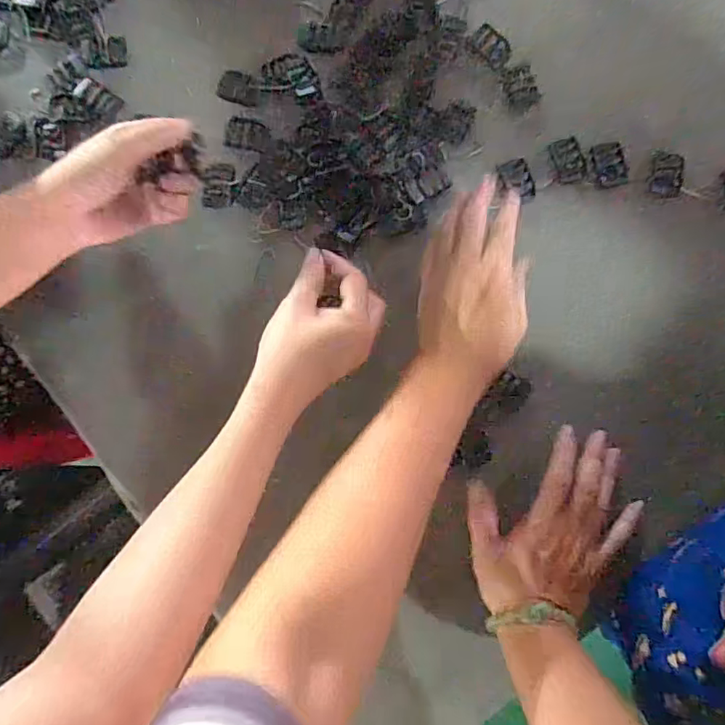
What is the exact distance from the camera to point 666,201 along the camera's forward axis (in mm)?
467

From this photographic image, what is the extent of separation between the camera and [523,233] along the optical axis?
46.8 cm

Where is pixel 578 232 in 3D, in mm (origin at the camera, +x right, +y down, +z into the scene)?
(183, -110, 466)

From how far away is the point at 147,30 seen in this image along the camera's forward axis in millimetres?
487

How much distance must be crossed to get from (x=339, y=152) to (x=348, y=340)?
190mm

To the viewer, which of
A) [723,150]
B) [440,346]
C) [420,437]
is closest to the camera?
[420,437]

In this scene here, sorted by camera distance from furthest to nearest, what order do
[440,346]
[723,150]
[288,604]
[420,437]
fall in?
1. [723,150]
2. [440,346]
3. [420,437]
4. [288,604]

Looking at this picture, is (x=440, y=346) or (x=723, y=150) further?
(x=723, y=150)

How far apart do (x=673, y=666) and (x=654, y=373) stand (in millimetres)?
231

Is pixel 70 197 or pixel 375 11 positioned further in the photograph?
pixel 375 11

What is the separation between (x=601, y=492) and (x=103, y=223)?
42.9cm

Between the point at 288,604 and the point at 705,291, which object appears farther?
the point at 705,291

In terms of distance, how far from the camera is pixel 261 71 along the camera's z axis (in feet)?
1.580

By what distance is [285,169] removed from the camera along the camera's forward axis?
0.472m

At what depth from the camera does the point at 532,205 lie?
1.544 feet

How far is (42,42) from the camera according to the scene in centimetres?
48.4

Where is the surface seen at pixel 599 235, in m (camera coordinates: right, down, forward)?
(0.201, -0.108, 0.466)

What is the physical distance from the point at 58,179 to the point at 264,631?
31.7cm

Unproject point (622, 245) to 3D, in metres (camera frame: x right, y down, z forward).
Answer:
(0.221, -0.100, 0.468)

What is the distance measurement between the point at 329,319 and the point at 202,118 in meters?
0.245

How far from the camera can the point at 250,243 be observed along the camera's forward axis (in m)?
0.471

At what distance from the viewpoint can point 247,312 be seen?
1.552ft

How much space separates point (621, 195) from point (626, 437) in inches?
7.98
